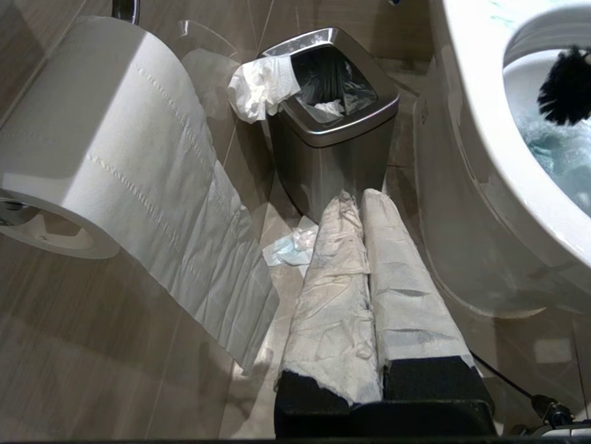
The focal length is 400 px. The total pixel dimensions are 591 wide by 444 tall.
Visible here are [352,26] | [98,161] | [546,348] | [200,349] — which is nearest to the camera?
[98,161]

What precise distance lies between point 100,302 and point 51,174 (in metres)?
0.214

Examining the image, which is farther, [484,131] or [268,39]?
[268,39]

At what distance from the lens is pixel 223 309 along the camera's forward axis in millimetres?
325

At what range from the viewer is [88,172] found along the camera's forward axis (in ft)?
0.538

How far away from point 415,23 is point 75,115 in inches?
41.15

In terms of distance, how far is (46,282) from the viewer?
0.281 metres

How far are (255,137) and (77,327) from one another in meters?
0.497

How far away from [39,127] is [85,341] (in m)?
0.220

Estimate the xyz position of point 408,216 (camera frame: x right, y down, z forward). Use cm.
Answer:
(24.8, -1.2, 86.0)

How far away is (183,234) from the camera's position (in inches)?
9.33

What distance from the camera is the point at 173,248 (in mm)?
228

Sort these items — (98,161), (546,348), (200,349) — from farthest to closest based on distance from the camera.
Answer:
1. (546,348)
2. (200,349)
3. (98,161)

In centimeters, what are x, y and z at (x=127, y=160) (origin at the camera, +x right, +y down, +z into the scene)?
(-7.3, -2.7, 18.0)

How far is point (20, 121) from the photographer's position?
168 mm

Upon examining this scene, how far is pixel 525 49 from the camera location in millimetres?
533

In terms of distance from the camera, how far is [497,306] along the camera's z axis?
65.8 cm

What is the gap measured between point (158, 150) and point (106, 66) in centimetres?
4.2

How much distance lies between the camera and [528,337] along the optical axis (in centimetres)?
69.4

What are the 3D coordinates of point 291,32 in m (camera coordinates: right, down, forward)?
(-0.007, -0.461, 0.978)

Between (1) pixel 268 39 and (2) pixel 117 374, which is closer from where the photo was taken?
(2) pixel 117 374

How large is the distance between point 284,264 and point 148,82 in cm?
63.8

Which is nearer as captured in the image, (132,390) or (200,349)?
(132,390)
